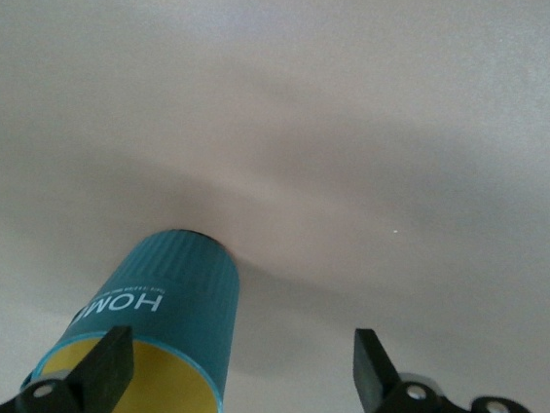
**Question:** Less than 90 millimeters between the lens and the point at x=129, y=351? Yes or no?
**Answer:** No.

**Question:** Less than 400 millimeters between the lens and the point at x=296, y=334? Yes or no?
**Answer:** Yes.

**Question:** Less than 100 millimeters between the lens and the point at x=352, y=55? Yes or no?
**Answer:** No.

